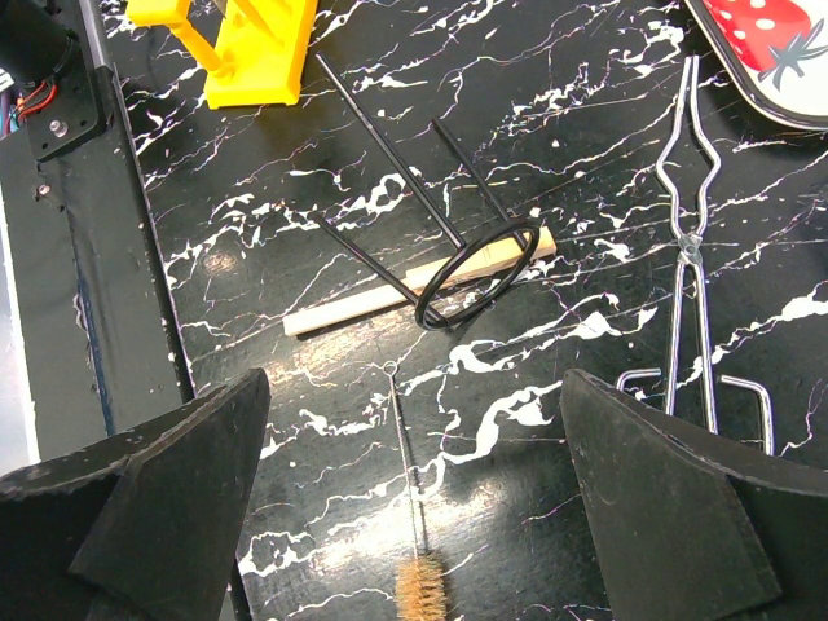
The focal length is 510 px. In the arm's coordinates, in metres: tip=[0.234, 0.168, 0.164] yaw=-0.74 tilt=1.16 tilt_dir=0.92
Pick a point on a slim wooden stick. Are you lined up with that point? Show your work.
Slim wooden stick: at (498, 255)
Going straight down, the gripper lands at: (475, 422)
Error right in the picture ≈ 0.019 m
Error up in the picture ≈ 0.093 m
Picture right, in the arm's axes = (cos(yaw), sin(yaw)) = (cos(-0.74), sin(-0.74)) = (0.738, -0.674)
Picture up, in the arm's axes = (-sin(yaw), cos(yaw)) = (0.674, 0.738)
Move = error right * picture right + error up * picture up = 0.019 * (0.738, -0.674) + 0.093 * (0.674, 0.738) = (0.077, 0.056) m
Target = tip + move = (0.234, 0.168) + (0.077, 0.056) = (0.311, 0.224) m
Length of the move = sqrt(0.077^2 + 0.056^2) = 0.095 m
Lined up (within 0.02 m)? 0.095 >= 0.02, so no
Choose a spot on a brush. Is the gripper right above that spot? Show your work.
Brush: at (421, 589)
Going straight down, the gripper lands at: (475, 422)
Error right in the picture ≈ -0.031 m
Error up in the picture ≈ -0.088 m
Picture right, in the arm's axes = (cos(yaw), sin(yaw)) = (cos(-0.74), sin(-0.74)) = (0.738, -0.674)
Picture up, in the arm's axes = (-sin(yaw), cos(yaw)) = (0.674, 0.738)
Move = error right * picture right + error up * picture up = -0.031 * (0.738, -0.674) + (-0.088) * (0.674, 0.738) = (-0.082, -0.044) m
Target = tip + move = (0.234, 0.168) + (-0.082, -0.044) = (0.152, 0.124) m
Length of the move = sqrt((-0.082)^2 + (-0.044)^2) = 0.093 m
Lined up (within 0.02 m)? 0.093 >= 0.02, so no
